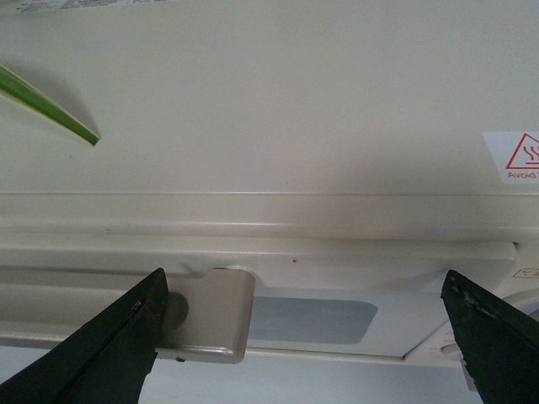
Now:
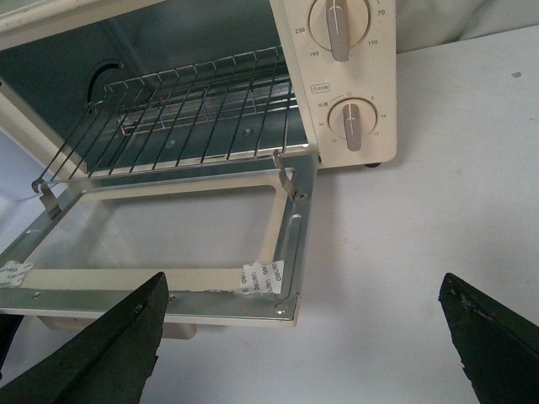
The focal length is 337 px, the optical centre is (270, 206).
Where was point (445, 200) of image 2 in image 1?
out of view
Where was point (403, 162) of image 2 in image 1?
hidden
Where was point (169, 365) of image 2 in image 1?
out of view
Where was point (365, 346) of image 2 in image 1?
out of view
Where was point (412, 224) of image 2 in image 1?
out of view
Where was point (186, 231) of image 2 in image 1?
out of view
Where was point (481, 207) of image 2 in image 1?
out of view
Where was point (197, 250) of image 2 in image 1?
out of view
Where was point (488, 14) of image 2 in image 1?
out of view
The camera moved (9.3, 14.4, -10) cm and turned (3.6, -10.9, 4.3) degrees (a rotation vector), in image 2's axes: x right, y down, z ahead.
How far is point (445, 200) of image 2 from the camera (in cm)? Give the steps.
Match in image 1: out of view, so can't triangulate
Depth ~ 27.7 cm
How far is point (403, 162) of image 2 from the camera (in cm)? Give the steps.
Match in image 1: hidden, so can't triangulate
Depth ~ 31.5 cm
